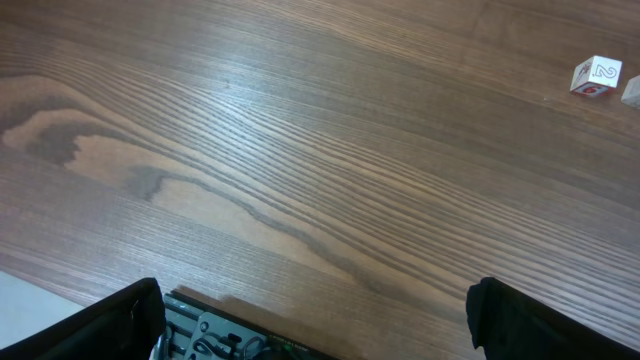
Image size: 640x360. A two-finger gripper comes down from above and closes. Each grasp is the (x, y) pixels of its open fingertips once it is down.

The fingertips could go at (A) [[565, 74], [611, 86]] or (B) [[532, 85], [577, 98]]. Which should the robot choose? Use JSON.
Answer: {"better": "A", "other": "finger_hits_object"}

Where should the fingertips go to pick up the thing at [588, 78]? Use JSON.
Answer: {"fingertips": [[556, 78], [619, 89]]}

